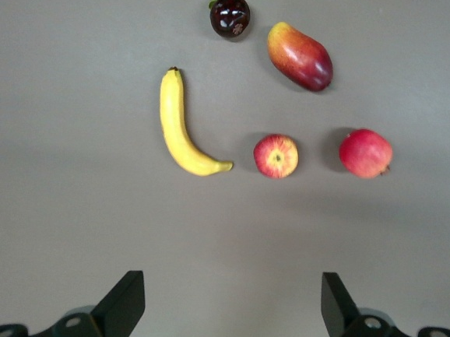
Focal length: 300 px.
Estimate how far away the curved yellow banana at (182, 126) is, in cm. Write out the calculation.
Actual size: about 16.1 cm
Opposite edges: (160, 87), (210, 173)
Size in the image = sqrt((210 - 160)^2 + (173 - 87)^2) = 99 px
Distance = focal length * actual size / size in the image = 300 * 16.1 / 99 = 48.8 cm
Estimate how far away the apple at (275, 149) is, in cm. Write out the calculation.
Actual size: about 6.8 cm
Opposite edges: (275, 134), (275, 177)
Size in the image = 177 - 134 = 43 px
Distance = focal length * actual size / size in the image = 300 * 6.8 / 43 = 47.4 cm
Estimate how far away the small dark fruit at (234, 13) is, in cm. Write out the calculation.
Actual size: about 5.9 cm
Opposite edges: (210, 15), (249, 13)
Size in the image = sqrt((249 - 210)^2 + (15 - 13)^2) = 39 px
Distance = focal length * actual size / size in the image = 300 * 5.9 / 39 = 45.4 cm
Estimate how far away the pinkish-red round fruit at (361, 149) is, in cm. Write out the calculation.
Actual size: about 8.3 cm
Opposite edges: (347, 135), (385, 173)
Size in the image = sqrt((385 - 347)^2 + (173 - 135)^2) = 54 px
Distance = focal length * actual size / size in the image = 300 * 8.3 / 54 = 46.1 cm
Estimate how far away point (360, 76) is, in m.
0.493
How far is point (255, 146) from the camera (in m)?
0.481
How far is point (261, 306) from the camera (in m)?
0.603
